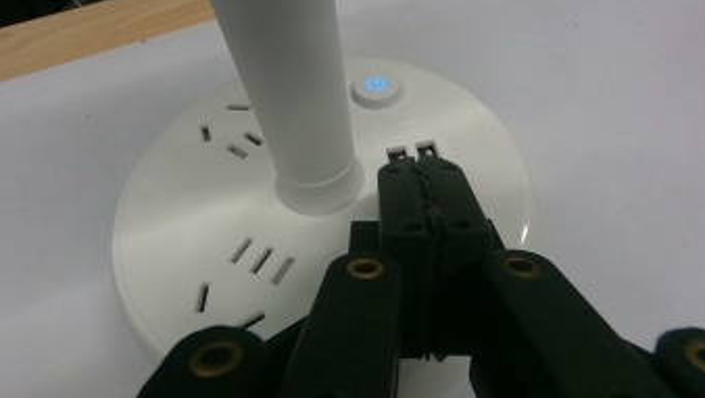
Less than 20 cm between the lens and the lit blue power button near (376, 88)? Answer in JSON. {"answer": true}
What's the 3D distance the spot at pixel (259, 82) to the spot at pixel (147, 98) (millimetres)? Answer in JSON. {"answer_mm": 151}
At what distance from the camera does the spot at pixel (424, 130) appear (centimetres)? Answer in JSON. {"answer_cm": 13.6}
